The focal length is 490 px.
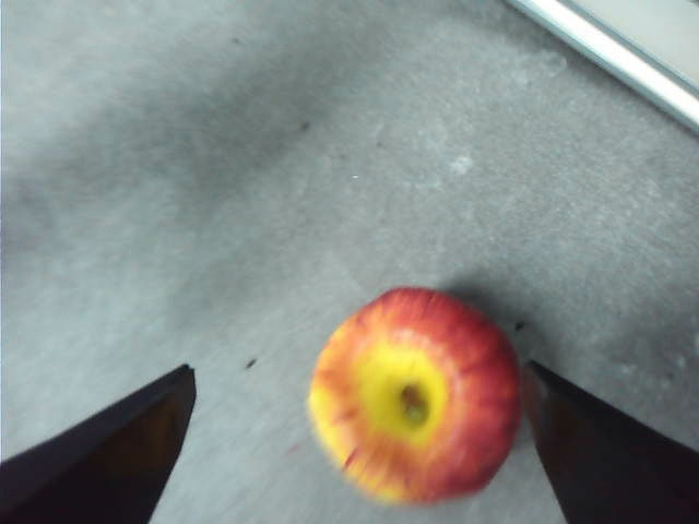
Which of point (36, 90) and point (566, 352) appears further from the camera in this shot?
point (36, 90)

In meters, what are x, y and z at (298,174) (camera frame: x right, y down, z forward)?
(-0.030, -0.044, 0.249)

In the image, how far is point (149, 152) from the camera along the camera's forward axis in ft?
0.902

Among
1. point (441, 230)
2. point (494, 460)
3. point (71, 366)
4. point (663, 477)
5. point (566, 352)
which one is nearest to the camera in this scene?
point (663, 477)

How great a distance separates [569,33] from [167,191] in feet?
0.679

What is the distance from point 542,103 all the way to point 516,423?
14.9cm

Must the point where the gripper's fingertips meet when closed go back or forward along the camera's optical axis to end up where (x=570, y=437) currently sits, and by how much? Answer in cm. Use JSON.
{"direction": "back", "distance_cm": 2.5}

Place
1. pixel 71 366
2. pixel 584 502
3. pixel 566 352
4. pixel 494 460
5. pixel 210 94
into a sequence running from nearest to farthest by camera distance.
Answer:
pixel 584 502 → pixel 494 460 → pixel 566 352 → pixel 71 366 → pixel 210 94

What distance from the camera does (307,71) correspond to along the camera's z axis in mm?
264

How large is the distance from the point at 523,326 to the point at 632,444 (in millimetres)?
127

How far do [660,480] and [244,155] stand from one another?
0.231 meters

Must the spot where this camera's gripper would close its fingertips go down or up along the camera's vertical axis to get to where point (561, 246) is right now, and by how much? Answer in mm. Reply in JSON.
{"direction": "up", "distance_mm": 36}

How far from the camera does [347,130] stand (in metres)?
0.249

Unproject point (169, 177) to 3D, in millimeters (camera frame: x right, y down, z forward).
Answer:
(-102, -45, 267)

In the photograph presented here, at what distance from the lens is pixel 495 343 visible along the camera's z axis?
155 mm

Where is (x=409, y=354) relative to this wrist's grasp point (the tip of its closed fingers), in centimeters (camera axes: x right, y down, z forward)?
(1.5, 0.0, 3.0)

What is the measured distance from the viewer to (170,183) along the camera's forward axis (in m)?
0.266

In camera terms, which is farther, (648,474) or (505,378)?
(505,378)

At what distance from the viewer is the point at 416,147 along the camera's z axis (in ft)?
0.780

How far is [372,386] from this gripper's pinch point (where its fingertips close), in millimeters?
34

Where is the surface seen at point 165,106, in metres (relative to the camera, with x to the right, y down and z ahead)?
(-0.109, -0.088, 0.280)

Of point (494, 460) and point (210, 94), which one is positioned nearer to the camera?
point (494, 460)

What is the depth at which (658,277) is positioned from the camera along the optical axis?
0.653 ft

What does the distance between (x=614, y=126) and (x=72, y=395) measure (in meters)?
0.287

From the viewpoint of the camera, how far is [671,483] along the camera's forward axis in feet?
0.235

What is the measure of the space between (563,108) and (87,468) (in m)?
0.225

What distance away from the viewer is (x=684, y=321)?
0.633 feet
